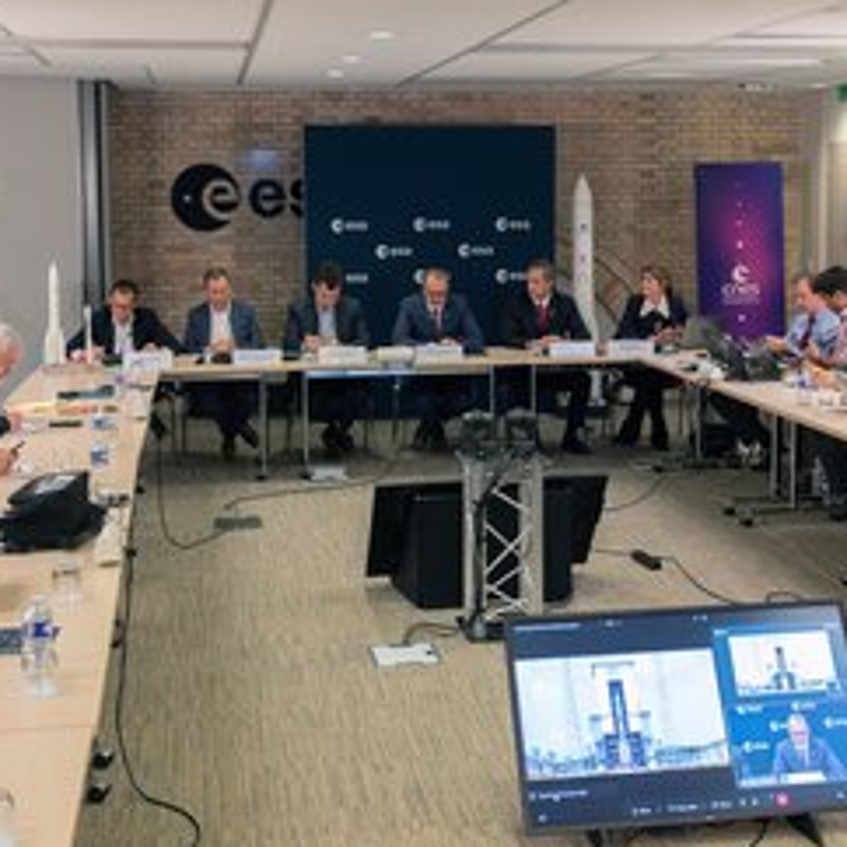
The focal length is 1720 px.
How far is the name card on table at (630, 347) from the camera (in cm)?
1127.3
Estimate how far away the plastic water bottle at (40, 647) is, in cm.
388.3
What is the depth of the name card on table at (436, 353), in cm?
1114.8
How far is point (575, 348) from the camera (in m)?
11.28
